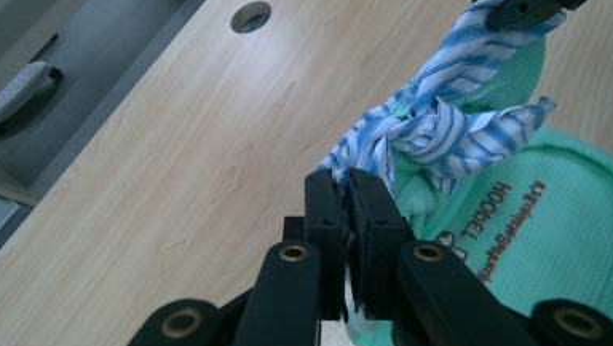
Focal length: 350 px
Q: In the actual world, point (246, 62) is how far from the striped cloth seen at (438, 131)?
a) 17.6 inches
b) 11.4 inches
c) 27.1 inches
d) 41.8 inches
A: b) 11.4 inches
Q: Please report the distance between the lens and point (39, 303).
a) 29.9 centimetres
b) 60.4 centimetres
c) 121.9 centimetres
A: a) 29.9 centimetres
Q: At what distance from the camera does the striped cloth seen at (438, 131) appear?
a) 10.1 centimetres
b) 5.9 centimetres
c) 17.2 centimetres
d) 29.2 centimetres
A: a) 10.1 centimetres
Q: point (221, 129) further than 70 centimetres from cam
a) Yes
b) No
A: b) No
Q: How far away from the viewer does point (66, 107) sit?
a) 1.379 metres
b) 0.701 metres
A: a) 1.379 metres
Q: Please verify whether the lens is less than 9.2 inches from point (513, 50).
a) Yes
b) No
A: a) Yes
